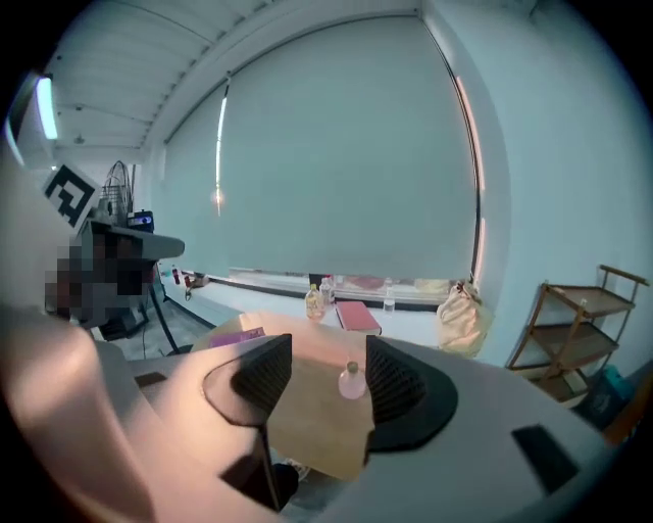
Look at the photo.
- viewer distance to the container seen at (352, 381) (cm): 31.3
- camera-to-point (412, 246) distance (cm): 71.2
- range to point (303, 348) (cm): 54.7
- greater camera distance (point (306, 395), point (229, 278)): point (229, 278)
- shallower of point (337, 336) and point (371, 289): point (337, 336)
- point (313, 181) distance from lens (cm): 80.4
- the container seen at (352, 381) to point (303, 348) dist (cm): 28.5
- spatial distance point (313, 181) to point (337, 336) (cm): 79.4
